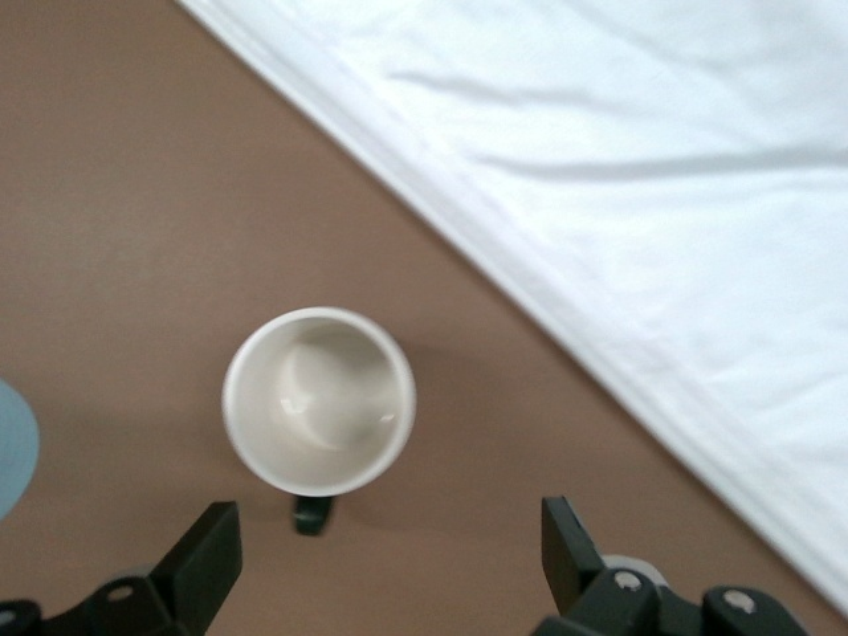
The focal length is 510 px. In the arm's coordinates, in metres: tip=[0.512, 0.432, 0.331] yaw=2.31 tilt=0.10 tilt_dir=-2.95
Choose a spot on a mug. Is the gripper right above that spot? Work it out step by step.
Mug: pixel (319, 387)
Spot straight below the gripper: (394, 406)
Gap right in the picture ≈ -0.044 m
Gap up in the picture ≈ 0.016 m
Picture right, in the arm's axes = (cos(yaw), sin(yaw)) = (cos(2.31), sin(2.31)) = (-0.674, 0.739)
Picture up, in the arm's axes = (-sin(yaw), cos(yaw)) = (-0.739, -0.674)
Move = gap right * picture right + gap up * picture up = -0.044 * (-0.674, 0.739) + 0.016 * (-0.739, -0.674) = (0.018, -0.043) m
Goal = tip + move = (0.512, 0.432) + (0.018, -0.043) = (0.530, 0.389) m
Length of the move = sqrt(0.018^2 + (-0.043)^2) = 0.047 m
Lined up (within 0.02 m)? 0.047 >= 0.02, so no
